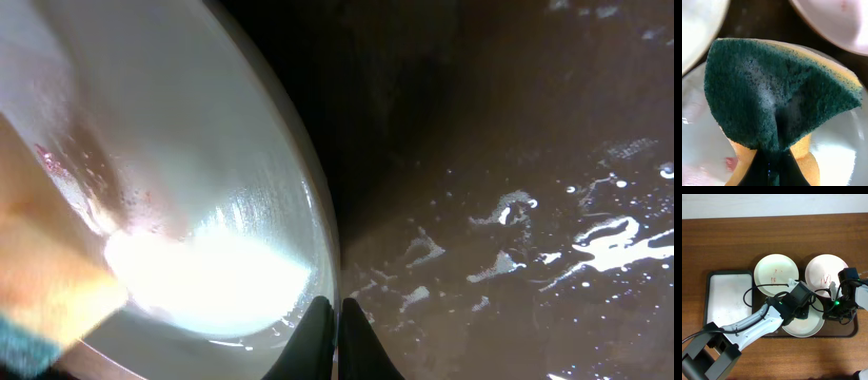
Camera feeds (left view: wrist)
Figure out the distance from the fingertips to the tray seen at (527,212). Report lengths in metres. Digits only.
0.056

